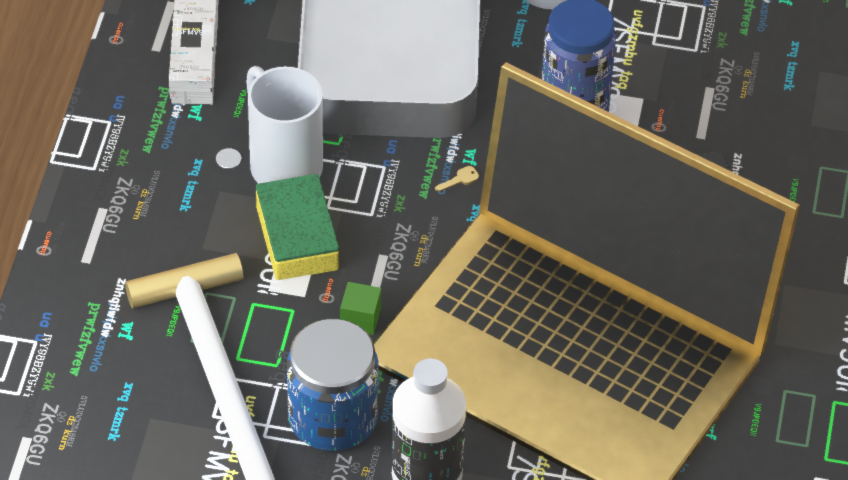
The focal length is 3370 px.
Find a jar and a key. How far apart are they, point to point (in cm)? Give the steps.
Jar: pixel (581, 50), depth ≈ 324.2 cm
Key: pixel (460, 177), depth ≈ 332.3 cm
Offset across the image ≈ 16.7 cm
Depth offset = 332.3 - 324.2 = 8.1 cm
Total distance = √(offset across the image² + depth offset²) = √(16.7² + 8.1²) = 18.6 cm
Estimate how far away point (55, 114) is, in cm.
423.2
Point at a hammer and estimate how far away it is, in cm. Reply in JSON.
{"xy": [209, 346], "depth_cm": 316.0}
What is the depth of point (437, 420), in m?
3.00
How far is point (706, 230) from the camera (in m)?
3.13
